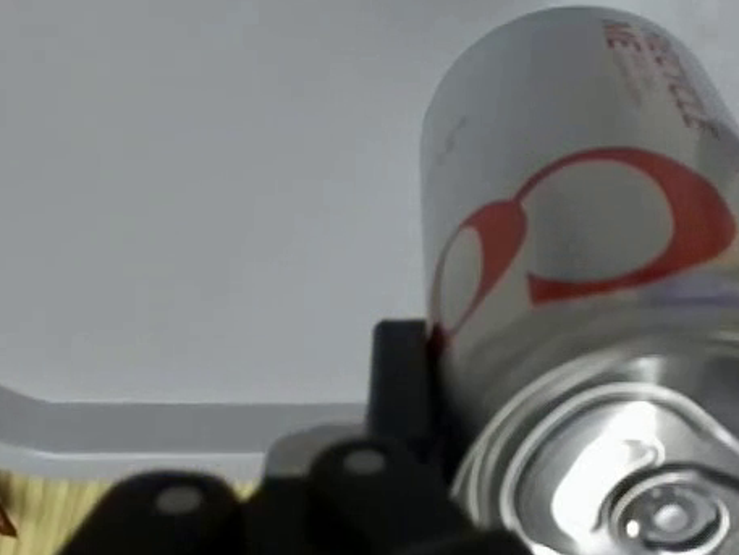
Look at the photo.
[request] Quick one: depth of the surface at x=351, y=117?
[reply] ~31.8 cm.
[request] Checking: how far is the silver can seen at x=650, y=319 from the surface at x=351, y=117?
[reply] ~19.3 cm.
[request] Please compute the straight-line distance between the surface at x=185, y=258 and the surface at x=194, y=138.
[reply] ~4.0 cm.
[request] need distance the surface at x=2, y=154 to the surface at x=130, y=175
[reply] ~3.6 cm.
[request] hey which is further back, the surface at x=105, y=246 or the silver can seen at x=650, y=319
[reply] The surface at x=105, y=246.
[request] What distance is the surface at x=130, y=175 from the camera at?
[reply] ~33.6 cm.
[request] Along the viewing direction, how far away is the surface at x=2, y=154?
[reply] ~33.6 cm.
